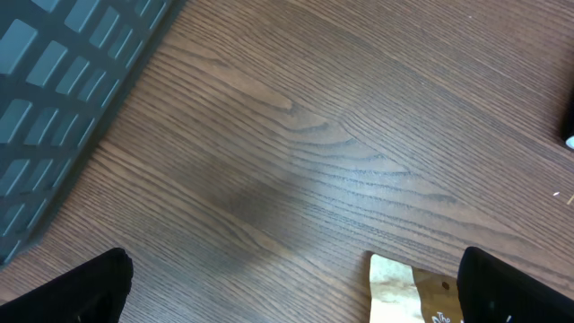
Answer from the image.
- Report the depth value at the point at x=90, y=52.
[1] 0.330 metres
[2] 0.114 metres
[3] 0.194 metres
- 3
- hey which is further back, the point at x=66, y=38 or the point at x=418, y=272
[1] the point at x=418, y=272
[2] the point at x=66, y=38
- 1
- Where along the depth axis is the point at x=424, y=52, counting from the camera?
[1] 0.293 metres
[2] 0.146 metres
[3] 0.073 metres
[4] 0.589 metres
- 1
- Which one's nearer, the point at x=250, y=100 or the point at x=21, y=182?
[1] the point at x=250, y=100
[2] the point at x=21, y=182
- 2
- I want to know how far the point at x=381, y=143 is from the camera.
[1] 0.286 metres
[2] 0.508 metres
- 1
